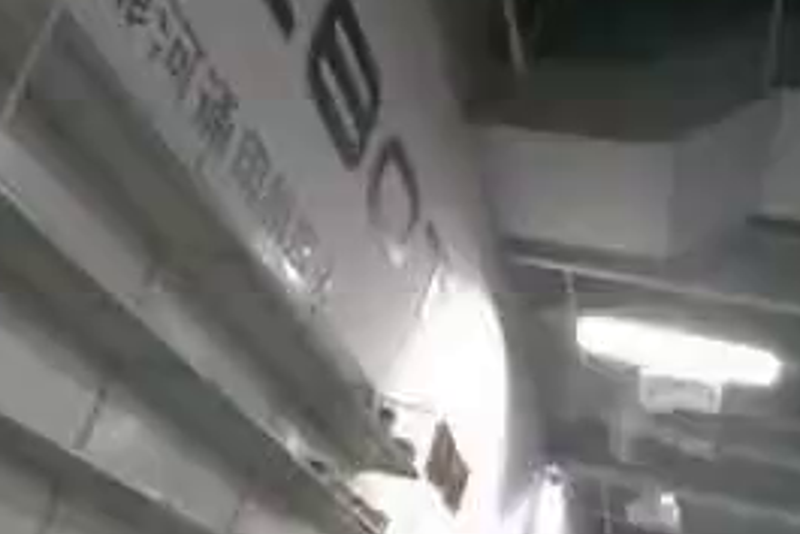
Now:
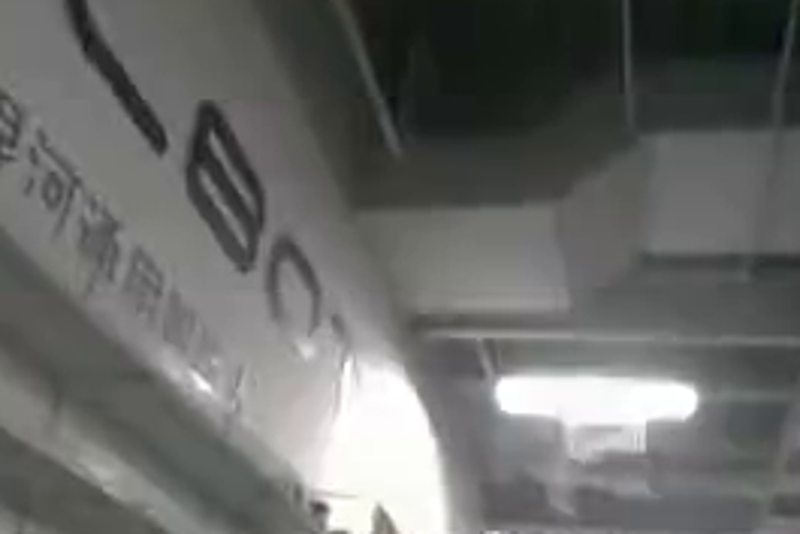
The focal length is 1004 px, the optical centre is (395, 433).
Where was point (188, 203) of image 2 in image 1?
[306, 90]
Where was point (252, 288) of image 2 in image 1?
[354, 185]
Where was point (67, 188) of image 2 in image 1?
[192, 58]
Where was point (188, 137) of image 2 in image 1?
[316, 22]
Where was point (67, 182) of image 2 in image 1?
[192, 52]
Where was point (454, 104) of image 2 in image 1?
[588, 27]
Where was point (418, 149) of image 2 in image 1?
[542, 69]
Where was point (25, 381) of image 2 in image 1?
[127, 245]
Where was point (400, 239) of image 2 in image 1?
[509, 159]
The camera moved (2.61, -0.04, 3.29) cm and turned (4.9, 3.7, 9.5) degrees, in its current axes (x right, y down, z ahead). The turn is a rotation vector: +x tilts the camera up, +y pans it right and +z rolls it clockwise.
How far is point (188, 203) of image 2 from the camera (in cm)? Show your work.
Same point in image 1: (306, 90)
Lens distortion: small
With the camera's turn undone = (306, 90) rotated by (-4.9, -3.7, -9.5) degrees = (196, 204)
Shift in x = 196 - 188 = 8 px, too small to triangulate
Depth by eye: about 369.6 cm
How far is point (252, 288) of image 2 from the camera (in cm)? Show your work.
Same point in image 1: (354, 185)
Lens distortion: small
With the camera's turn undone = (354, 185) rotated by (-4.9, -3.7, -9.5) degrees = (257, 288)
Shift in x = 257 - 252 = 5 px, too small to triangulate
Depth by eye: about 431.3 cm
